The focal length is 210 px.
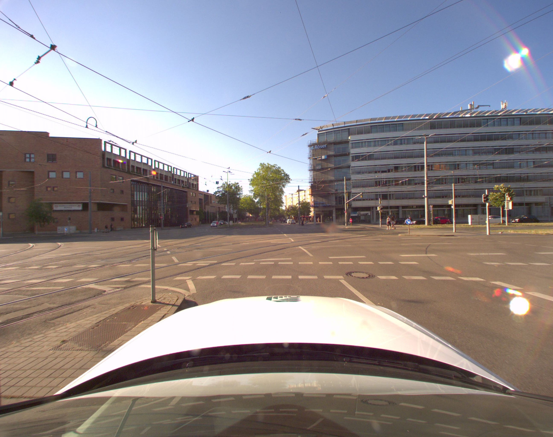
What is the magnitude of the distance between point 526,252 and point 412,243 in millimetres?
4285

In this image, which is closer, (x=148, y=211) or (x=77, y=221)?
(x=77, y=221)

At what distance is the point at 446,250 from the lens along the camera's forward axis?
378 inches

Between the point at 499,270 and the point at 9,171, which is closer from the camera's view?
the point at 499,270

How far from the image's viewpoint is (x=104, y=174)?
46.2 meters

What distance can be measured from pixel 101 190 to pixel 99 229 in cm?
853

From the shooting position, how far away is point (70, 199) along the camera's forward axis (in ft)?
145

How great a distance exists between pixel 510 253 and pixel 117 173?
64.5 meters

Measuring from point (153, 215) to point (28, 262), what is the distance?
54368 mm

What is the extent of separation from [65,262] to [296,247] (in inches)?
412

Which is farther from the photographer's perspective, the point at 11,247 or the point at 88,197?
the point at 88,197

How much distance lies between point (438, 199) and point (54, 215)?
278 ft

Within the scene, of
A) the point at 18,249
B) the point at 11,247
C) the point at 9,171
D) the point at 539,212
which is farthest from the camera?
the point at 539,212

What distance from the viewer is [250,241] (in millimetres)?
16222

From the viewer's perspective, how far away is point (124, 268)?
7.24 meters

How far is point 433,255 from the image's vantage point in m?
8.51

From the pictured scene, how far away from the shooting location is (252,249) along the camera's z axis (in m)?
11.4

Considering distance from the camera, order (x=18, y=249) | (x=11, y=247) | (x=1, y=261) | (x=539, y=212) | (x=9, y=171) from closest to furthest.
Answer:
(x=1, y=261) → (x=18, y=249) → (x=11, y=247) → (x=9, y=171) → (x=539, y=212)

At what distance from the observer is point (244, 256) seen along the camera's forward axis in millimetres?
9264

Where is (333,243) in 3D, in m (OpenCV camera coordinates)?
(3.44, 1.65, 13.36)

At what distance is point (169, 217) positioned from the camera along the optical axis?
6275 centimetres

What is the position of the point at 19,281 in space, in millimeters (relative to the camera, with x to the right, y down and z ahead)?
(-7404, 1785, 5861)

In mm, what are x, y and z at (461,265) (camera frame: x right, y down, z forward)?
(5919, 1543, 6757)
